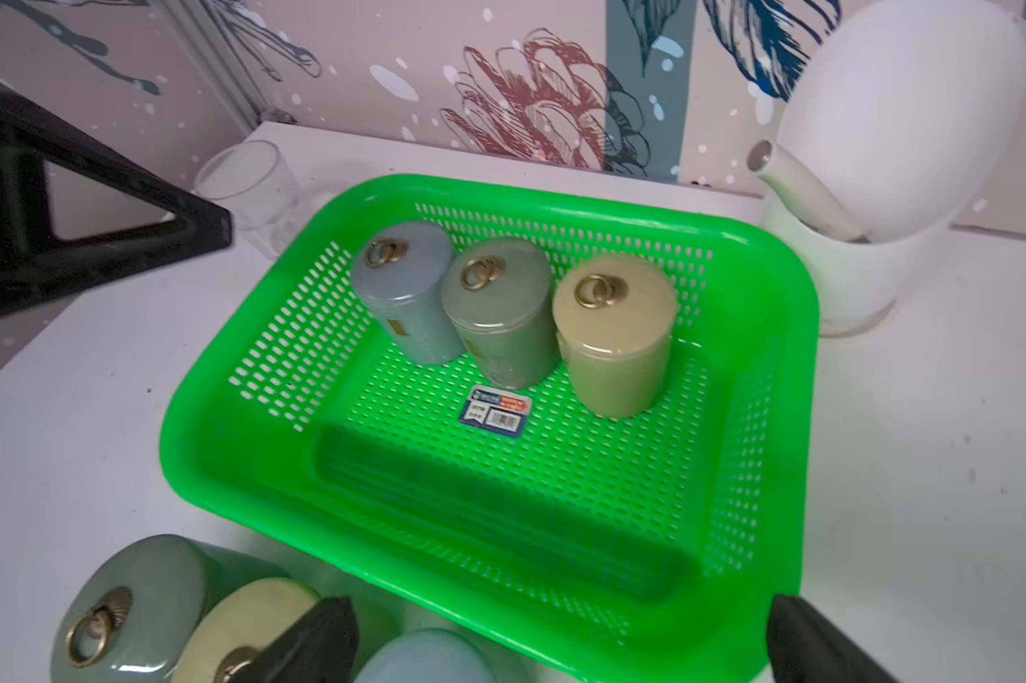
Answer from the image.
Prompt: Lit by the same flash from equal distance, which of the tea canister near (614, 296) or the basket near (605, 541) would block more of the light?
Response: the basket

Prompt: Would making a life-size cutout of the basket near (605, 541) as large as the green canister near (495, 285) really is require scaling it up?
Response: no

